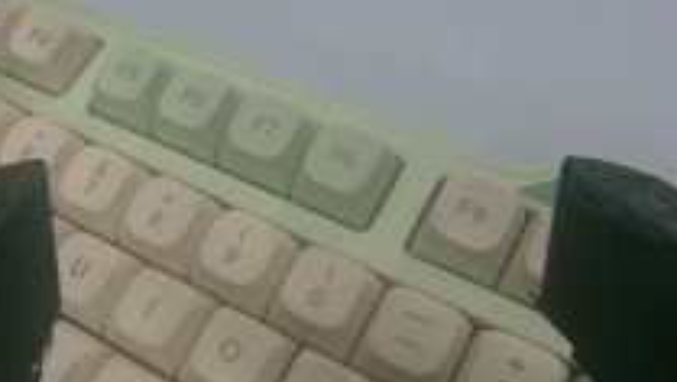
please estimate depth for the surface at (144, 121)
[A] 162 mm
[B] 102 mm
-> [A]
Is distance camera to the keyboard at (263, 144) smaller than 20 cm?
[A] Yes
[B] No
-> [A]
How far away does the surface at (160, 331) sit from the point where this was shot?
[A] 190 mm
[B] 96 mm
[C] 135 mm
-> [C]
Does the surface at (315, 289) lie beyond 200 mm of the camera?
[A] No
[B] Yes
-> [A]
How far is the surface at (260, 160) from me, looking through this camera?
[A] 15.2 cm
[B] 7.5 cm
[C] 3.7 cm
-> [A]
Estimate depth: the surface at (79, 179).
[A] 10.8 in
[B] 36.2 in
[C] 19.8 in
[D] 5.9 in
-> [D]
